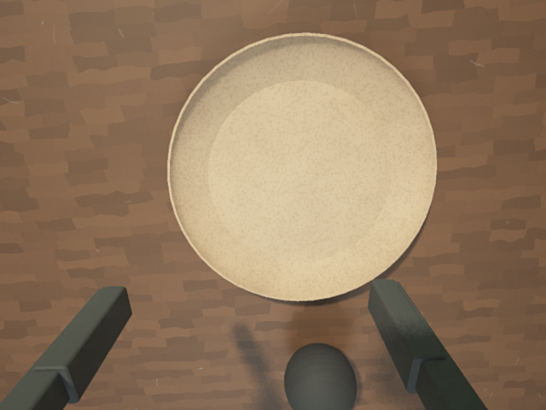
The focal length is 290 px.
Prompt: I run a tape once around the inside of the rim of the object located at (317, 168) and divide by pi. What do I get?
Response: 0.180 metres.

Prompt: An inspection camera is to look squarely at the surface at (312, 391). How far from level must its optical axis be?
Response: 53 deg.

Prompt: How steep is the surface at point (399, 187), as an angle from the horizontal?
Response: 25 deg.

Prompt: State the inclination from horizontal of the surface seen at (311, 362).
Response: 75 deg.

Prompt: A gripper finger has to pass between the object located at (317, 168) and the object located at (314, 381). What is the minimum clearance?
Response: 0.040 metres.

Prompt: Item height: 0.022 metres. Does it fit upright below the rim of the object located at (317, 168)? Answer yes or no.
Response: No.

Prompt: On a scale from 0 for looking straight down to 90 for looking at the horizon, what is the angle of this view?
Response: 15 deg.

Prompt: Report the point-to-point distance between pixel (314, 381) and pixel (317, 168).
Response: 0.152 metres.

